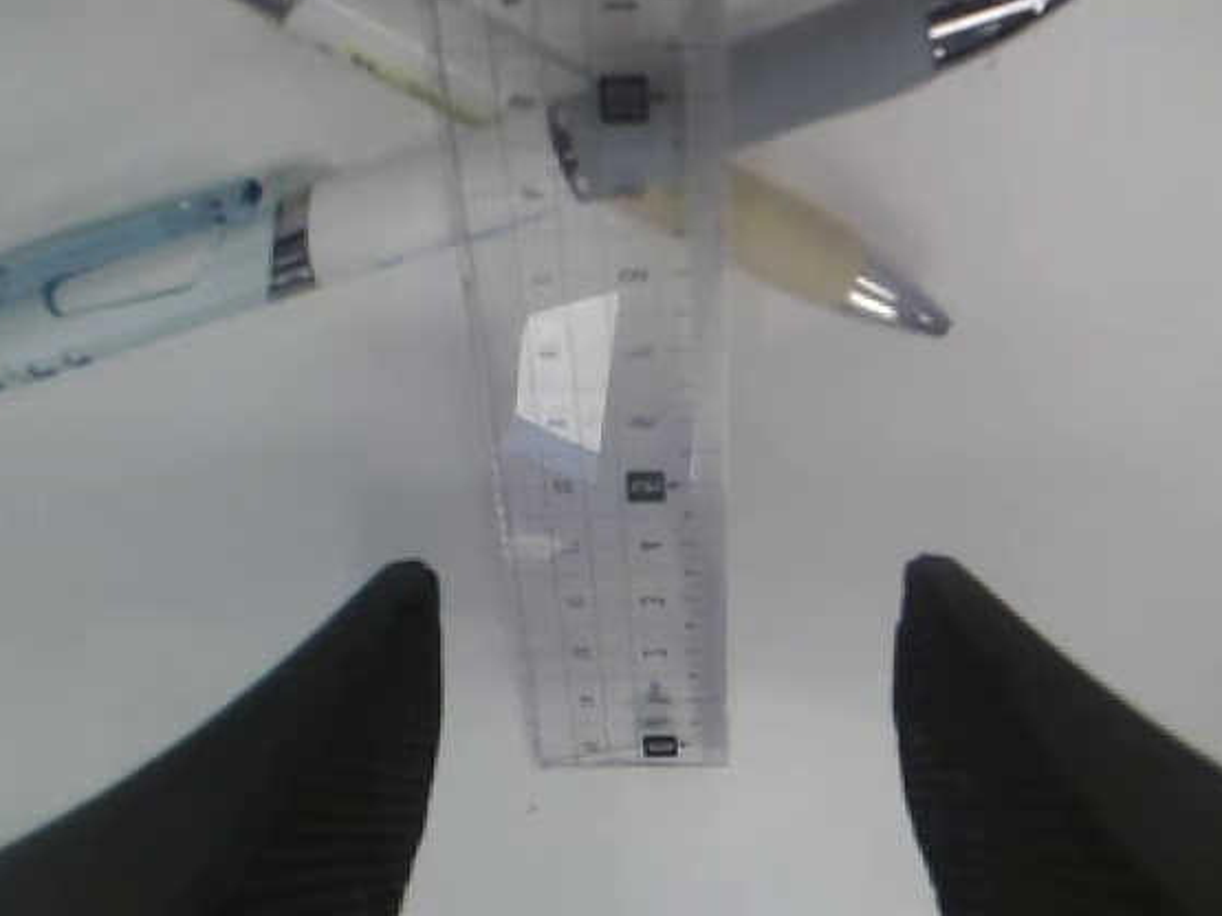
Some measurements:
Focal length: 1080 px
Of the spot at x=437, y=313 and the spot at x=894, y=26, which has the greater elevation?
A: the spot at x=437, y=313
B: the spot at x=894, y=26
B: the spot at x=894, y=26
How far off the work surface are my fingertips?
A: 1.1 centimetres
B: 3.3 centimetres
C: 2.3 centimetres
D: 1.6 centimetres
B: 3.3 centimetres
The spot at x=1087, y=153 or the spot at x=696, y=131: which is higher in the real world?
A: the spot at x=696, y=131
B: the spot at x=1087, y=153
A: the spot at x=696, y=131
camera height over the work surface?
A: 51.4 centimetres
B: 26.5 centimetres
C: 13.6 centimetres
C: 13.6 centimetres
